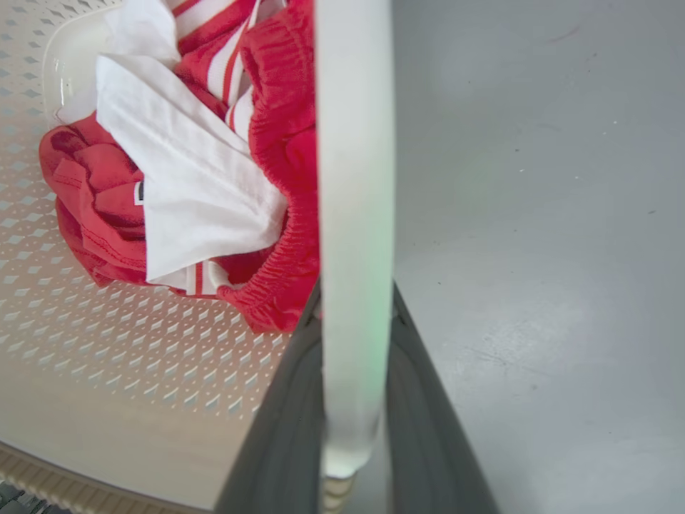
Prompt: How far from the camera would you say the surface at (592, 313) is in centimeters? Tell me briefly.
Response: 23.5 centimeters, roughly.

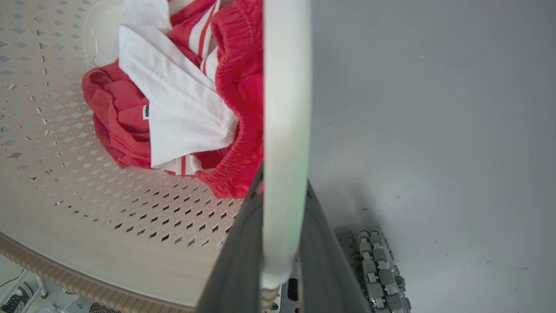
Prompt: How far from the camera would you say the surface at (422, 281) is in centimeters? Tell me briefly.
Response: 52.0 centimeters, roughly.

